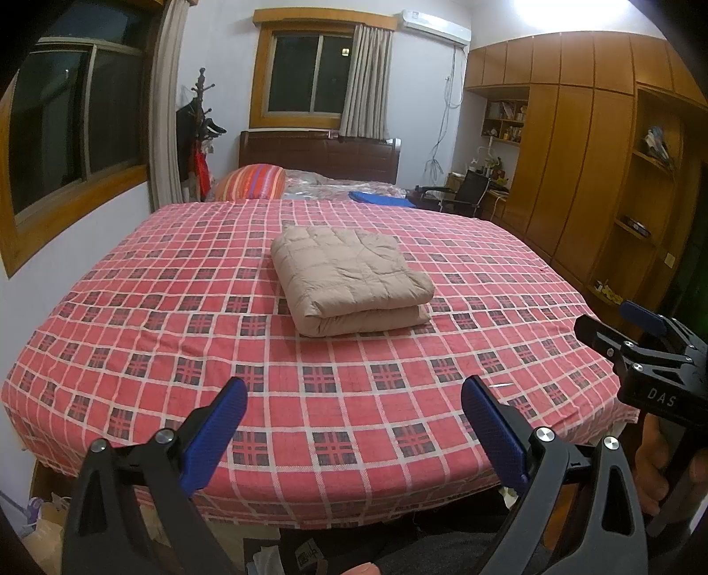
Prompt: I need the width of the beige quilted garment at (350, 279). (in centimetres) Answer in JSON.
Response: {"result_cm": 25.0}

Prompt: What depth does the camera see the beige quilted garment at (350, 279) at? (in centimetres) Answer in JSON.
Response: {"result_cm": 40.2}

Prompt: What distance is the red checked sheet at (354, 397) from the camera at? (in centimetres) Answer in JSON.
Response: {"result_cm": 32.8}

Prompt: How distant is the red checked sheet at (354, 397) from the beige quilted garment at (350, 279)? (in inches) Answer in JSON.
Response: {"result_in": 6.7}

